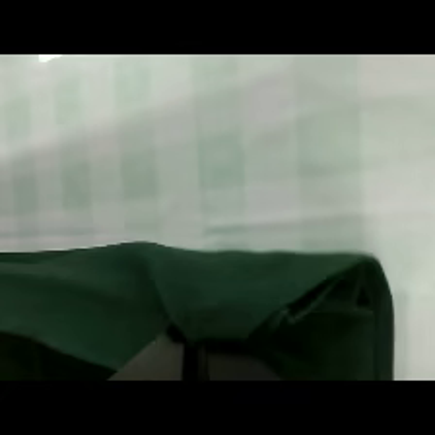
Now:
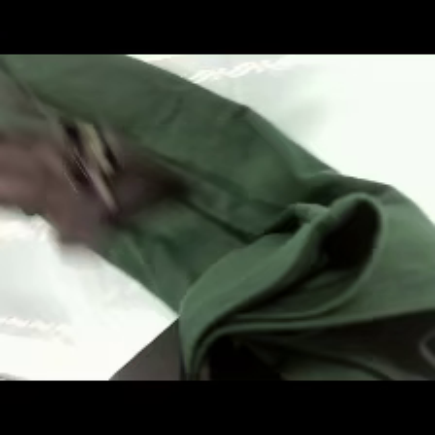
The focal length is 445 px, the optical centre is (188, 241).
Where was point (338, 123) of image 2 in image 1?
out of view
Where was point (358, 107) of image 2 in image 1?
out of view
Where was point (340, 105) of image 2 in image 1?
out of view
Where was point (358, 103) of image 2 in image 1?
out of view
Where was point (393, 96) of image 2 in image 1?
out of view
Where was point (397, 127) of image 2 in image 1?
out of view
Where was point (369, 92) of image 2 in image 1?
out of view
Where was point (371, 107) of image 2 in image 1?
out of view
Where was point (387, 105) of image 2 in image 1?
out of view
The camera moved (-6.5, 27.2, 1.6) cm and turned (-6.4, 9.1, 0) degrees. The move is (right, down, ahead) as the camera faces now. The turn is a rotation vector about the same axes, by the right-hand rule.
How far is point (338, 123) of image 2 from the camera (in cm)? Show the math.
In image 1: out of view, so can't triangulate
Depth ≈ 32.0 cm
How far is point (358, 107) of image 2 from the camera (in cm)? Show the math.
In image 1: out of view, so can't triangulate
Depth ≈ 31.2 cm
